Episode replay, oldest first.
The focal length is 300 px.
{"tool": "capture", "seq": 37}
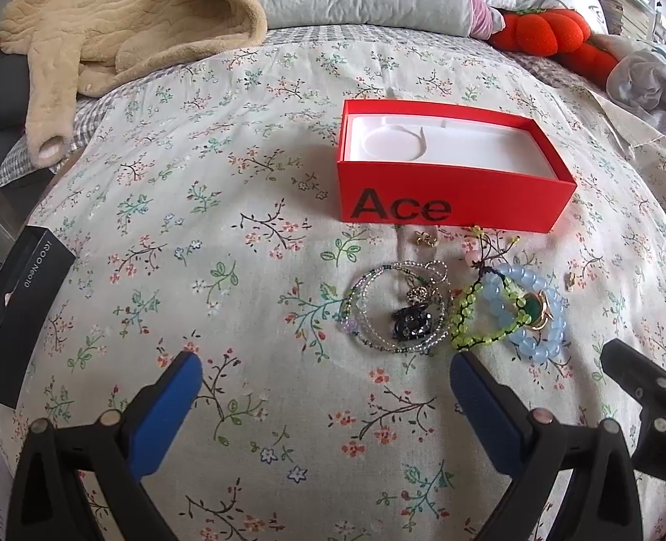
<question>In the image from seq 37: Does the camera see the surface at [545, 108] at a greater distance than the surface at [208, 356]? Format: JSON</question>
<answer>{"result": true}</answer>
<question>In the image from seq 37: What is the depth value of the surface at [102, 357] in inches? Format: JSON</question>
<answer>{"result_in": 6.1}</answer>
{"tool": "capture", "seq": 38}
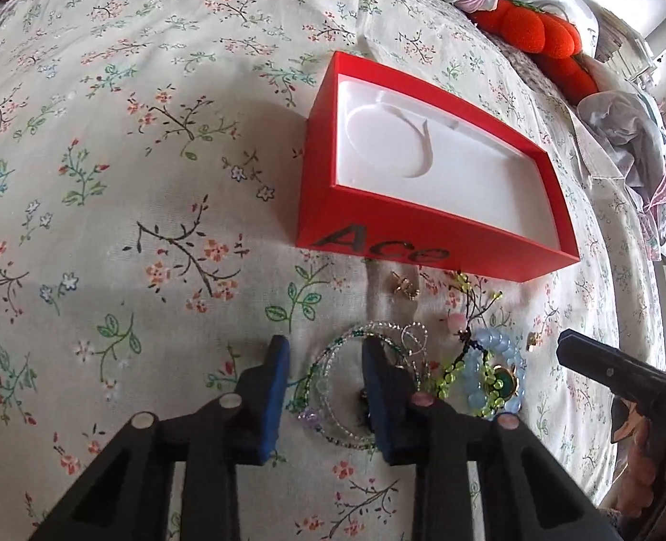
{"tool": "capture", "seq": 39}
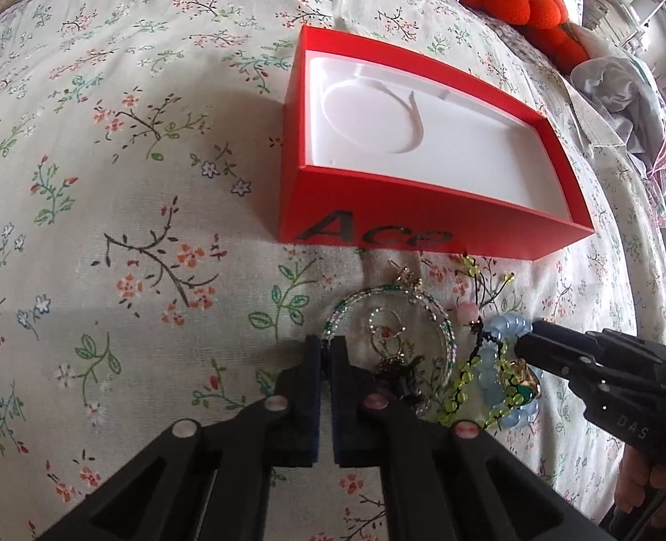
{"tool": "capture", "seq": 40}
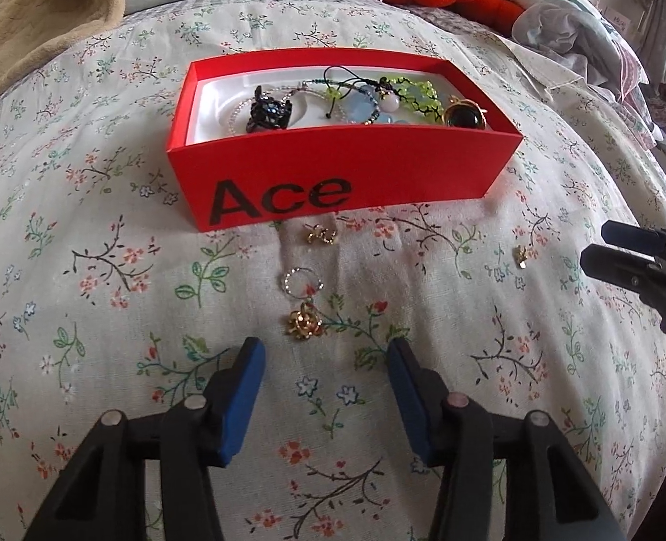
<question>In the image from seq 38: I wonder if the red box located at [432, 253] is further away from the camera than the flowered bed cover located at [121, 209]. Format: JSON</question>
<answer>{"result": true}</answer>
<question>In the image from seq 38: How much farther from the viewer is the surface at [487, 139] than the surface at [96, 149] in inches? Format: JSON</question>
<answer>{"result_in": 2.0}</answer>
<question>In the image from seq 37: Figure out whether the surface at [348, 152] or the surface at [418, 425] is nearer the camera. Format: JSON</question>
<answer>{"result": "surface at [418, 425]"}</answer>
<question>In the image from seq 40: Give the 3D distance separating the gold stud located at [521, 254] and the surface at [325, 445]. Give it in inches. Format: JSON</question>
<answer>{"result_in": 6.1}</answer>
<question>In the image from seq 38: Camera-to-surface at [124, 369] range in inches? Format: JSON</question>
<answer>{"result_in": 3.8}</answer>
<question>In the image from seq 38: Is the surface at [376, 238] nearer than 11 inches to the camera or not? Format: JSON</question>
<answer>{"result": true}</answer>
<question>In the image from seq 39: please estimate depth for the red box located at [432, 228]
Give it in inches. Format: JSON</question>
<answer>{"result_in": 4.7}</answer>
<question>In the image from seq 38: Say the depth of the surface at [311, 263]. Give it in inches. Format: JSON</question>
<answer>{"result_in": 5.7}</answer>
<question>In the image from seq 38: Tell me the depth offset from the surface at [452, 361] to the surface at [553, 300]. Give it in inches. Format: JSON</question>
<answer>{"result_in": 2.4}</answer>
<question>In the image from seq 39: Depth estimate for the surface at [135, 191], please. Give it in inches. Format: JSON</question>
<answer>{"result_in": 4.2}</answer>
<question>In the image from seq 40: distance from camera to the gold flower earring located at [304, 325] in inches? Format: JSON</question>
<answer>{"result_in": 5.0}</answer>
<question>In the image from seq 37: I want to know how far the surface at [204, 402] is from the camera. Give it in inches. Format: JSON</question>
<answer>{"result_in": 5.8}</answer>
